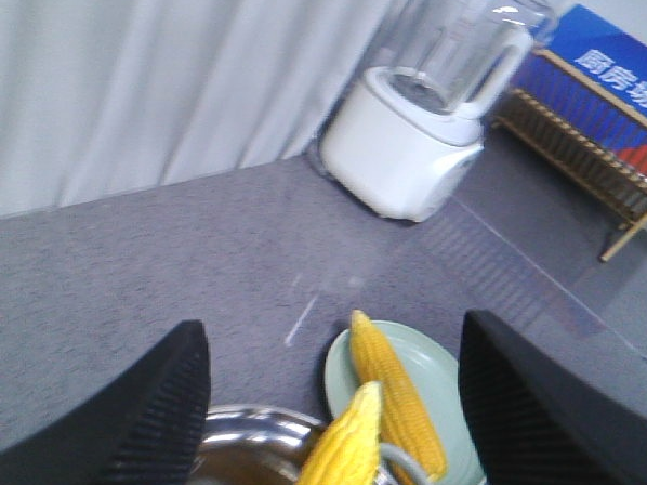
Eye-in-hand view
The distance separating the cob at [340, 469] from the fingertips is 21.9 centimetres.
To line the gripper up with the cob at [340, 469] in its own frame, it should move 0.5 centimetres to the right and 17.6 centimetres down.
